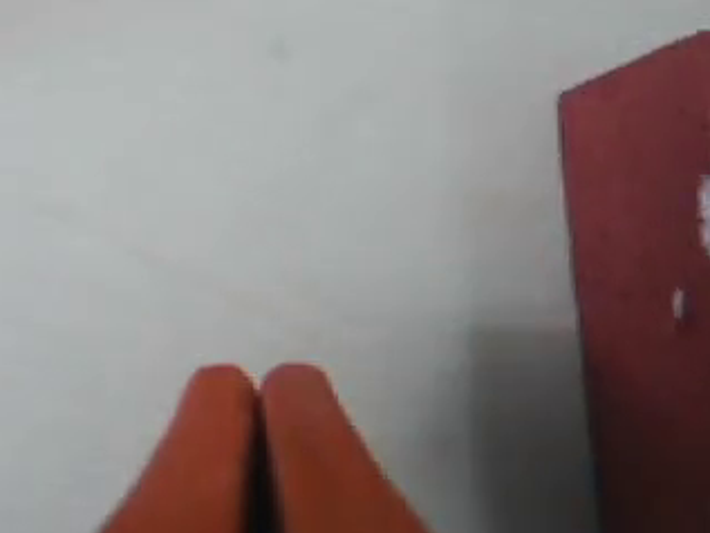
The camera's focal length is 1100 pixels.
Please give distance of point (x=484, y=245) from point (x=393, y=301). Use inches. About 0.7 inches.
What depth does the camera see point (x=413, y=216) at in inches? Depth: 7.4 inches.
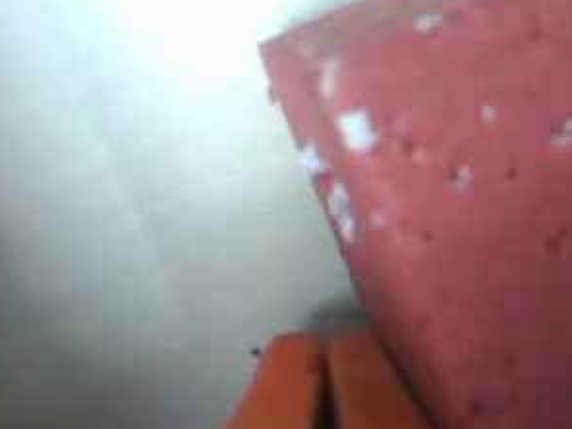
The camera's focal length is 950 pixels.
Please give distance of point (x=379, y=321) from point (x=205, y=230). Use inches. About 1.1 inches.
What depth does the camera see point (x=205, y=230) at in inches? Depth: 5.0 inches.
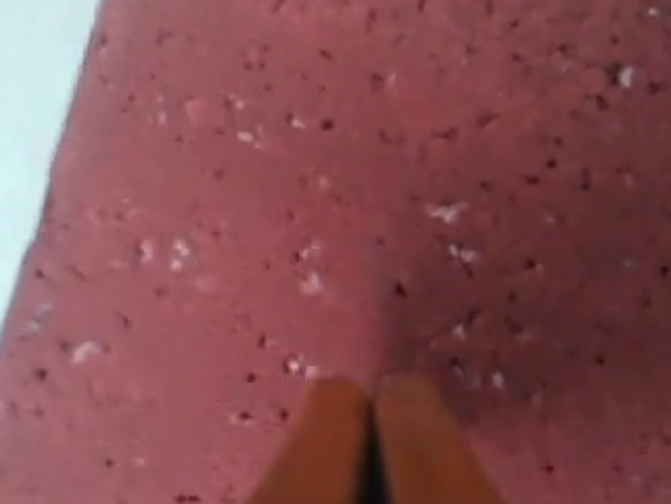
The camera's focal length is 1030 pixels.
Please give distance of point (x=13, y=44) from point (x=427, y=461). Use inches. About 5.9 inches.
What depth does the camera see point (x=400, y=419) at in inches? Depth: 4.1 inches.
